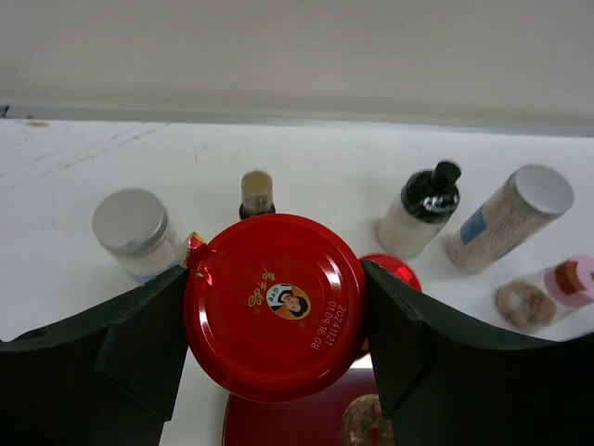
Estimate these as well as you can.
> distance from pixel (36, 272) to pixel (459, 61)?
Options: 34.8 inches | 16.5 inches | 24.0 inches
24.0 inches
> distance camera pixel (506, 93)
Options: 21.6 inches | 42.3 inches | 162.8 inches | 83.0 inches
21.6 inches
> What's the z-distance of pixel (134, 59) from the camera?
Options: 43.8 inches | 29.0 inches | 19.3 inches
19.3 inches
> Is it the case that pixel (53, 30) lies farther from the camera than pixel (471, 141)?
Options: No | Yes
No
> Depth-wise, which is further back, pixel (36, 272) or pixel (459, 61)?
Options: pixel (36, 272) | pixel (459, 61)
pixel (459, 61)
